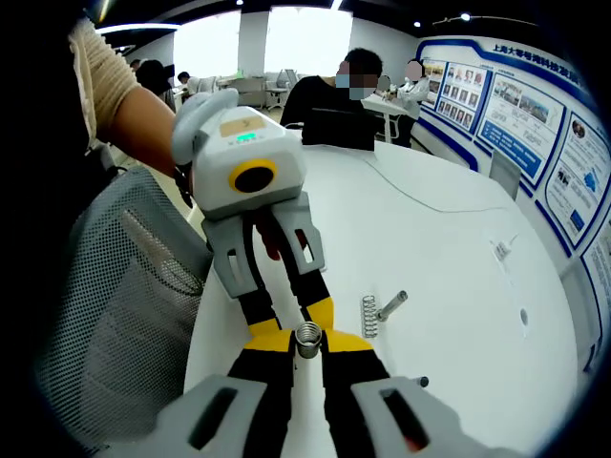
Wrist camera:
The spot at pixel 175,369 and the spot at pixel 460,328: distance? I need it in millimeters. 391 millimeters
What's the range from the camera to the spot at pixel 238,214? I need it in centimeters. 14.3 centimeters
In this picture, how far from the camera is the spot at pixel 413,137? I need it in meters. 3.411 meters
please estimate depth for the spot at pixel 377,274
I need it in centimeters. 26.6 centimeters
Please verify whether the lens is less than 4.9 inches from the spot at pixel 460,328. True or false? false
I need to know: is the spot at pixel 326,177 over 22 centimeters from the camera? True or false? true
